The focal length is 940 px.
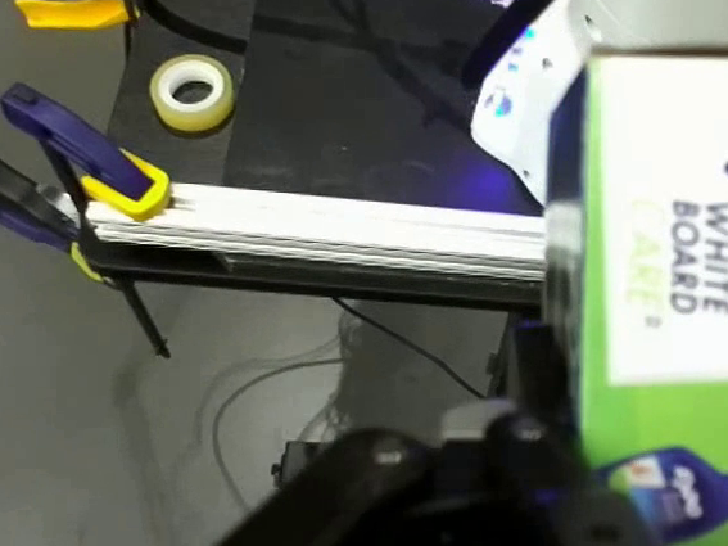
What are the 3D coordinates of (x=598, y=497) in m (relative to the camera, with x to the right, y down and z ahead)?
(0.026, 0.025, 0.101)

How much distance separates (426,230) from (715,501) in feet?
1.18

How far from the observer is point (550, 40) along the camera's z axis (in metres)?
0.45

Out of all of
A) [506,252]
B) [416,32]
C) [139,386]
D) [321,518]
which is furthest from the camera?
[139,386]

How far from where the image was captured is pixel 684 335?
0.12 m

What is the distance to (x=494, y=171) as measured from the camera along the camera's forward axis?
1.711ft

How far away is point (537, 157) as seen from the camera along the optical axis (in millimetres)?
508

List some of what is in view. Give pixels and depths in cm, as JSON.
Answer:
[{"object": "Expo White Board Care box", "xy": [714, 320], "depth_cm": 12.4}]

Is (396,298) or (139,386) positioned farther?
(139,386)

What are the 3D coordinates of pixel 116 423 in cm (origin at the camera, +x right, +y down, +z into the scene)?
(-37.6, 23.3, 151.1)

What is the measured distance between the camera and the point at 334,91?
1.806 feet

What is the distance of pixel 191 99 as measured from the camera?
57.2cm

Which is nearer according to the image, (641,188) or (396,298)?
(641,188)

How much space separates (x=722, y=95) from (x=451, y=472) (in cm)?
6.3

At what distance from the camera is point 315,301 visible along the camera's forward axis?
1.58m

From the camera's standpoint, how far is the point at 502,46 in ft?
1.23

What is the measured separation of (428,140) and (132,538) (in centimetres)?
107.1

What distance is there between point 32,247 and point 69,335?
0.598ft
